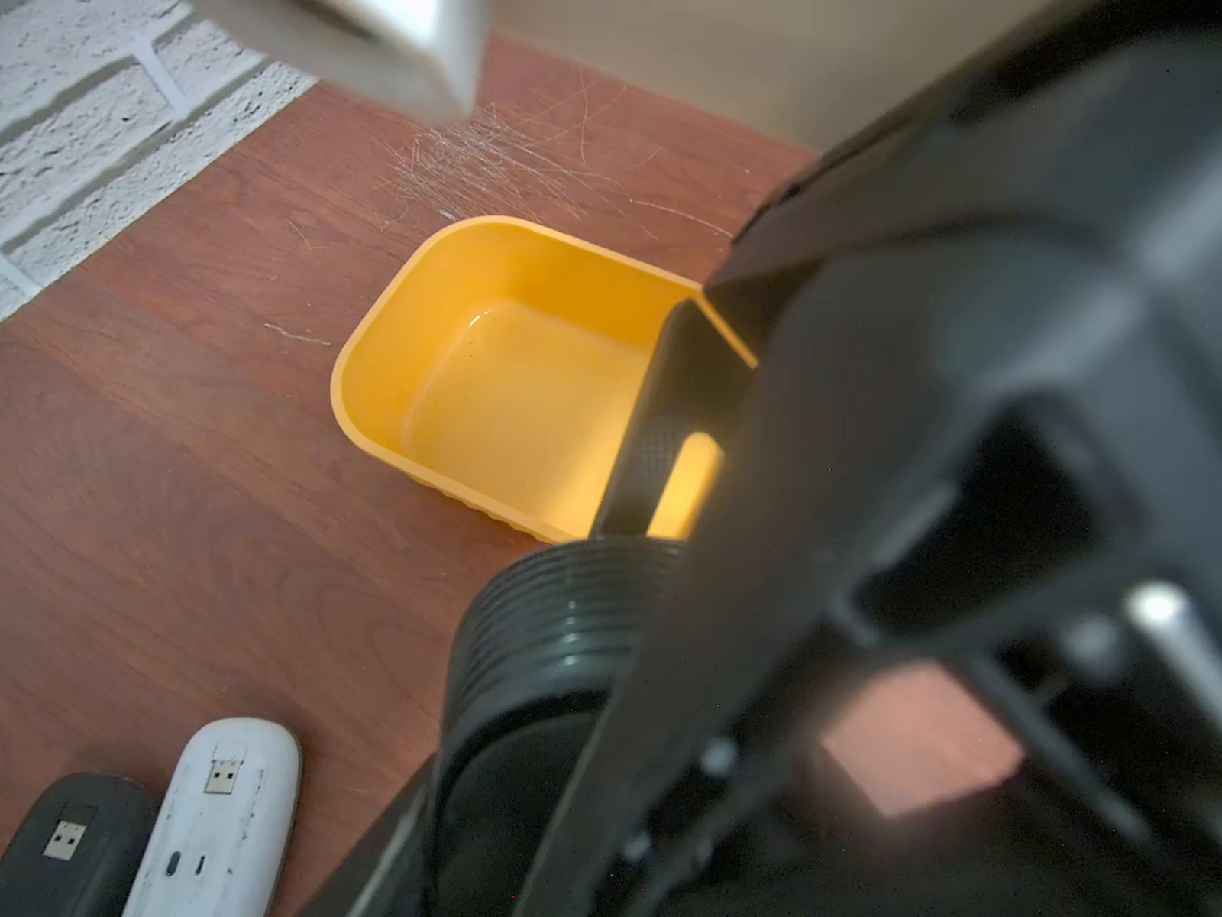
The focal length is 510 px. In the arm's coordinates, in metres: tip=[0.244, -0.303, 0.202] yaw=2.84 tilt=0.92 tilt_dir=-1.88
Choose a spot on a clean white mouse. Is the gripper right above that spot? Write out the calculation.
Clean white mouse: at (221, 835)
Where the gripper would land: (630, 743)
Offset right in the image ≈ -0.183 m
Offset up in the image ≈ -0.033 m
Image right, in the arm's axes = (cos(yaw), sin(yaw)) = (cos(2.84), sin(2.84)) = (-0.955, 0.297)
Image up, in the arm's axes = (-sin(yaw), cos(yaw)) = (-0.297, -0.955)
Move = offset right × image right + offset up × image up = -0.183 × (-0.955, 0.297) + (-0.033) × (-0.297, -0.955) = (0.185, -0.023) m
Target = tip + move = (0.244, -0.303) + (0.185, -0.023) = (0.429, -0.326) m
Distance to move = √(0.185² + (-0.023)²) = 0.186 m
Lined up (within 0.02 m)? 0.186 ≥ 0.02, so no
